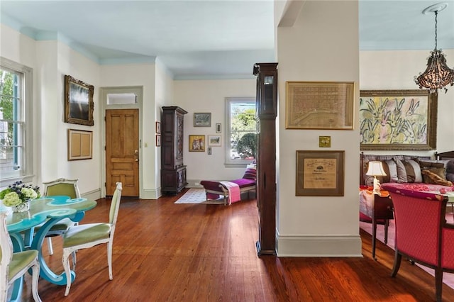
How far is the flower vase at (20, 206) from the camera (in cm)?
211.5
